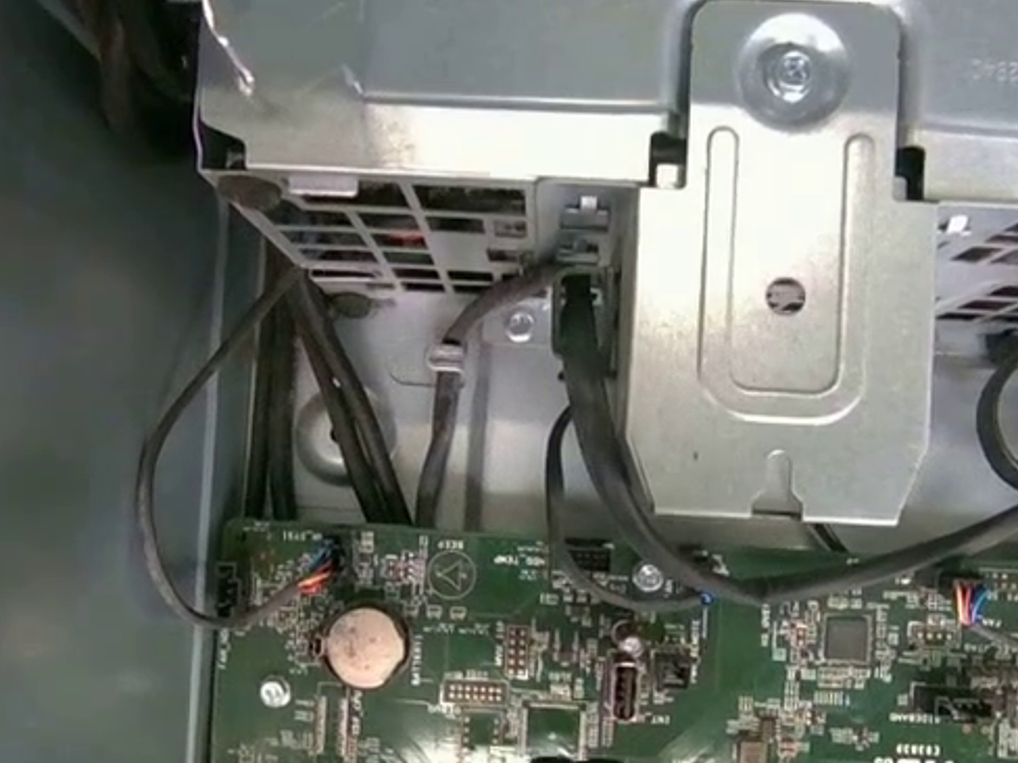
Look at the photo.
Can you estimate how wide the coin battery actually is? Answer in a sentence. -> To fit around the coin battery, the fingers should spread 21 mm.
How far does the camera sit from the coin battery? Answer in a sentence. -> As far as I can tell, the coin battery is 207 mm from the camera.
